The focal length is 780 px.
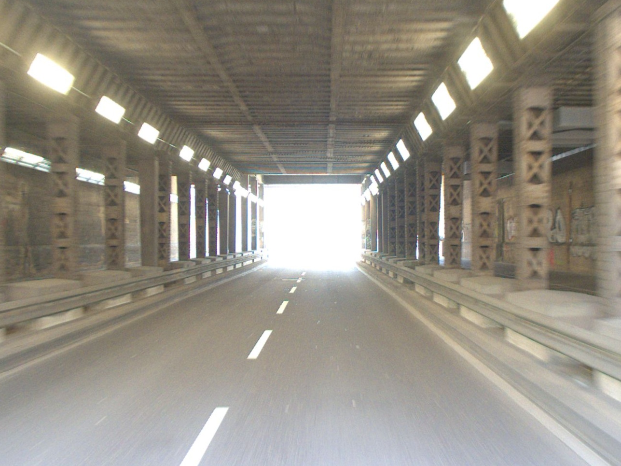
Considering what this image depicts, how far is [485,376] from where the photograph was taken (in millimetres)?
8724

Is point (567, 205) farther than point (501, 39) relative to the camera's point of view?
Yes

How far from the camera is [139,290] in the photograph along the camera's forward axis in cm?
1802

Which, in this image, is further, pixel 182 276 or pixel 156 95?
pixel 182 276

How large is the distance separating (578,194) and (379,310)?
45.6 ft

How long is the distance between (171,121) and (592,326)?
15.9 m

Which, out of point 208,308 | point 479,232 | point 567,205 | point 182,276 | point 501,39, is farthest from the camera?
point 567,205

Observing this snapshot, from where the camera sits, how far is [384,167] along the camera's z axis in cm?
3238

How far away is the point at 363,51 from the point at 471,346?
583 cm

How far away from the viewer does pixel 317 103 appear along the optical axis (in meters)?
19.2

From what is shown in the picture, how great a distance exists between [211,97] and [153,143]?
111 inches

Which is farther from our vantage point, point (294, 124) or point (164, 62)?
point (294, 124)

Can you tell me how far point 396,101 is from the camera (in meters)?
19.2

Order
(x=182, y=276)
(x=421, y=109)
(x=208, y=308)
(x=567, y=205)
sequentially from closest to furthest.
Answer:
(x=208, y=308) → (x=421, y=109) → (x=182, y=276) → (x=567, y=205)

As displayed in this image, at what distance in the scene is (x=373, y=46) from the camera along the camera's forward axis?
45.7 ft

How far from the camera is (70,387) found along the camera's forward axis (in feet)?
27.1

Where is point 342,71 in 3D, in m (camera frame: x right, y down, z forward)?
(0.65, -3.09, 15.65)

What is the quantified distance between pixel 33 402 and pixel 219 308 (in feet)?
32.3

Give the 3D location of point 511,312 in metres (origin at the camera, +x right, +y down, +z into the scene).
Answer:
(2.65, 1.00, 10.16)

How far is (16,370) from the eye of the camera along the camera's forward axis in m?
9.72

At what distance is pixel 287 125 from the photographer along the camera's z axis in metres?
23.3

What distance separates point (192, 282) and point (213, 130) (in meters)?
4.64

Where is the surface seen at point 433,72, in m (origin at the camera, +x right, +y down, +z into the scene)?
(2.47, -3.09, 15.63)
